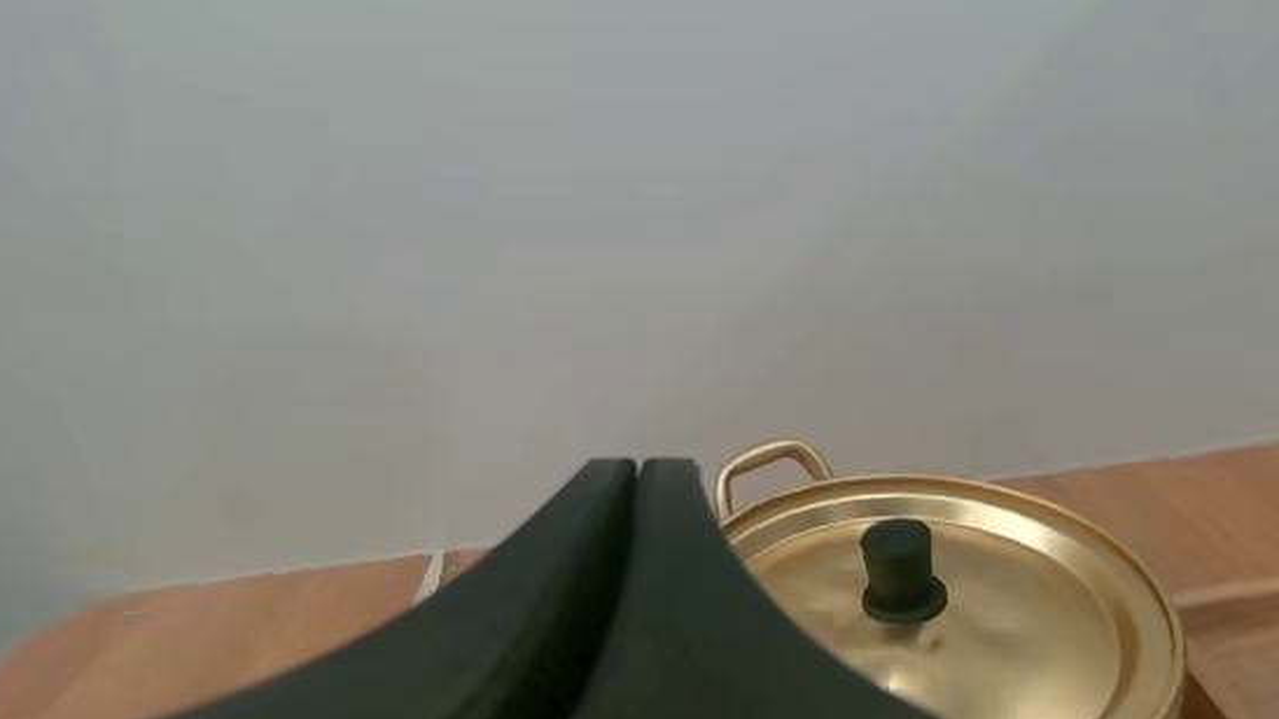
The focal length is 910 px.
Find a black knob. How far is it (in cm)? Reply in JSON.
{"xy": [904, 591], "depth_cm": 28.7}
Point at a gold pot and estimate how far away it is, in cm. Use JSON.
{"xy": [1039, 643], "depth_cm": 27.7}
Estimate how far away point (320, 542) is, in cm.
50.1
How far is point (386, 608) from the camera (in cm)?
45.7
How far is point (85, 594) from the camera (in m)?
0.499
